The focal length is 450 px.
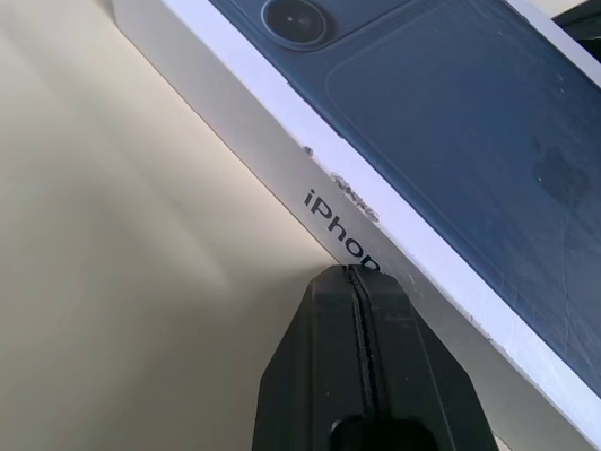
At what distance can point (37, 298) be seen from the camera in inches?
3.40

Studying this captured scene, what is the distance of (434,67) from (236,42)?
0.049 m

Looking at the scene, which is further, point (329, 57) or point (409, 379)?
point (329, 57)

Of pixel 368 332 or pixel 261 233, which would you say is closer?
pixel 368 332

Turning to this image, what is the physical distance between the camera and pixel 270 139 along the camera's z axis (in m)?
0.097

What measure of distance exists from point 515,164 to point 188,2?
0.082m

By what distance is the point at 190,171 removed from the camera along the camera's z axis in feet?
0.359

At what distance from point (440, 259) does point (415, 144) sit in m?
0.027

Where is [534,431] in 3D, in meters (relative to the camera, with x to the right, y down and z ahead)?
(0.047, 0.041, 0.086)

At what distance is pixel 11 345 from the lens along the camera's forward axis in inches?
3.21

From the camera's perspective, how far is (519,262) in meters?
0.090

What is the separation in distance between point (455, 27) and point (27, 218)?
0.115 meters

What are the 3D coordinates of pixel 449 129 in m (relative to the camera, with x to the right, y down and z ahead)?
(0.034, -0.022, 0.102)

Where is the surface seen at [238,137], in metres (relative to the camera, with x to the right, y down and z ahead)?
(-0.015, -0.021, 0.107)

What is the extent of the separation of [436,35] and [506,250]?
61 millimetres

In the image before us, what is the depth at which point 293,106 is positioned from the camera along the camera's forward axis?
92 millimetres

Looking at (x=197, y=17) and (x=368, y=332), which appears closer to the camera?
(x=368, y=332)

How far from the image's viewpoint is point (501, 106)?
11.2 centimetres

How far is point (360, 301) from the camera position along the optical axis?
2.97 inches

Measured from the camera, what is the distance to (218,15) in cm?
9.8
